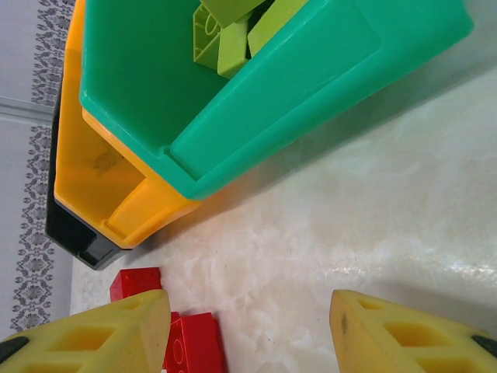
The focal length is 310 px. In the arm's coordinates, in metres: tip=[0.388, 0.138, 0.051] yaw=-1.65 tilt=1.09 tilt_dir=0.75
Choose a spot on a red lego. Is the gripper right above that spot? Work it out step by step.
Red lego: at (130, 283)
Where the gripper would land: (333, 293)
Offset right in the picture ≈ -0.179 m
Offset up in the picture ≈ -0.009 m (measured in the arm's xy plane; from this camera angle, the point appears above the landing spot)
Picture right, in the arm's axes = (cos(yaw), sin(yaw)) = (cos(-1.65), sin(-1.65)) = (-0.079, -0.997)
Picture up, in the arm's axes = (-sin(yaw), cos(yaw)) = (0.997, -0.079)
Move = offset right * picture right + offset up * picture up = -0.179 * (-0.079, -0.997) + (-0.009) * (0.997, -0.079) = (0.005, 0.179) m
New position = tip + move = (0.388, 0.138) + (0.005, 0.179) = (0.393, 0.317) m
Distance to move = sqrt(0.005^2 + 0.179^2) = 0.179 m
Lined up (within 0.02 m)? 0.179 >= 0.02, so no
